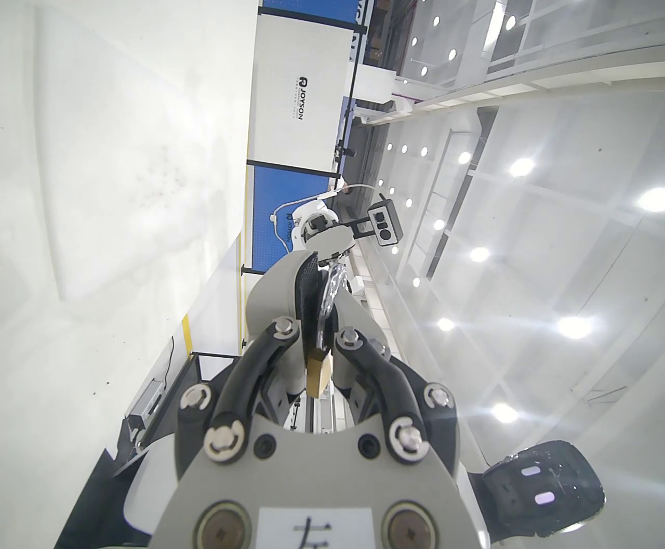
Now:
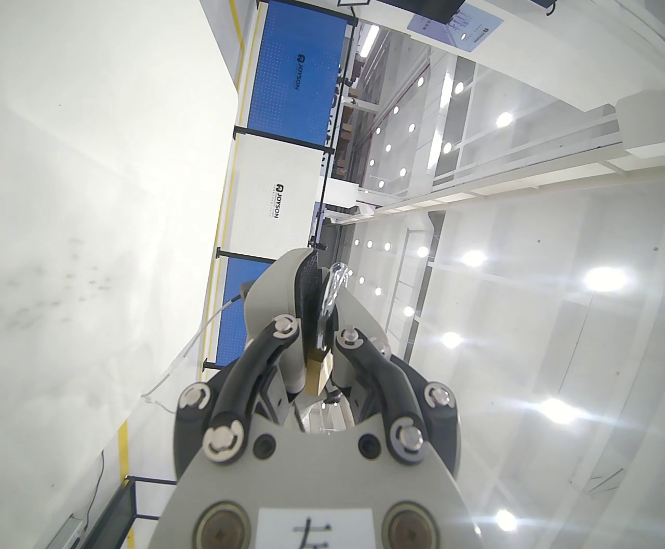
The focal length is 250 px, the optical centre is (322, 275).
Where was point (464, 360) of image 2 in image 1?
[490, 274]
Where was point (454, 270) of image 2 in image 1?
[496, 180]
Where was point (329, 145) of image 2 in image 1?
[361, 22]
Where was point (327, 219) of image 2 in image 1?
[357, 119]
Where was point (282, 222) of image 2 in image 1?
[307, 125]
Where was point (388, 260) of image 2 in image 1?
[424, 167]
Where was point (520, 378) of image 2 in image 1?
[544, 294]
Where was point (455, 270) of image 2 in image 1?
[498, 180]
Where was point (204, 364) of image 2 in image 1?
[242, 269]
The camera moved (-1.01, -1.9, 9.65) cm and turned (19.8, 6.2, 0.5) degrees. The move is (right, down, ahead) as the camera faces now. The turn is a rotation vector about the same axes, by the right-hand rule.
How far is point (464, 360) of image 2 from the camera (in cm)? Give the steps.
In image 1: (490, 274)
Lens distortion: small
Without the rotation = (490, 274) rotated by (-19.8, -6.2, -0.5) degrees = (462, 360)
Parallax in x = 462 - 464 = -2 px, too small to triangulate
Depth ≈ 835.8 cm
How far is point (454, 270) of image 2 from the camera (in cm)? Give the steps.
In image 1: (496, 180)
Lens distortion: small
Without the rotation = (496, 180) rotated by (-19.8, -6.2, -0.5) degrees = (449, 272)
Parallax in x = 449 - 454 = -5 px, too small to triangulate
Depth ≈ 936.1 cm
